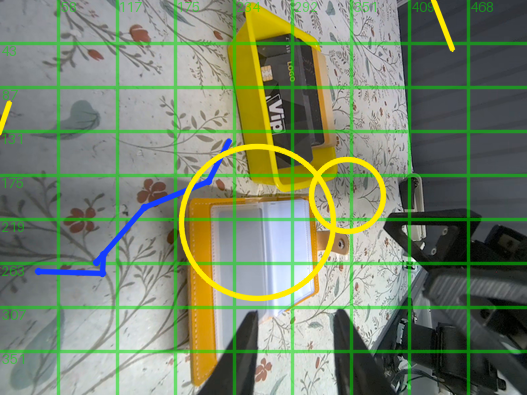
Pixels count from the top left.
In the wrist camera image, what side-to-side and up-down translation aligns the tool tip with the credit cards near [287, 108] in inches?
0.2 inches to the left / 2.5 inches up.
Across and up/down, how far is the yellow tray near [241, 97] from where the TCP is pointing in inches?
1.6 inches to the left / 2.8 inches up.
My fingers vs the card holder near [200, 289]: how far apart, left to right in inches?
2.2 inches to the left.
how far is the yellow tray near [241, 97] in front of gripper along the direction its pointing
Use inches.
5.5 inches.
